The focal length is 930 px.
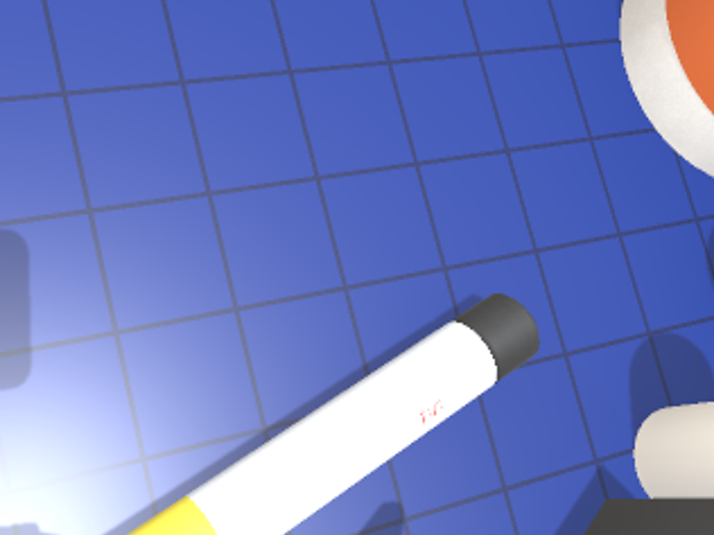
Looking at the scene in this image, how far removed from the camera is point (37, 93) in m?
0.162

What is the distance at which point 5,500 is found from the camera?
14.5 centimetres

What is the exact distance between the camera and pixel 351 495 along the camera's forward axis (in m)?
0.168

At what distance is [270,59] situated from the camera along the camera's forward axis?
182 mm

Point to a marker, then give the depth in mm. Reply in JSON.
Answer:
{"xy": [270, 490], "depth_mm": 148}

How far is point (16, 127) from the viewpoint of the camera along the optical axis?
160mm

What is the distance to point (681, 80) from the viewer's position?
0.205 meters
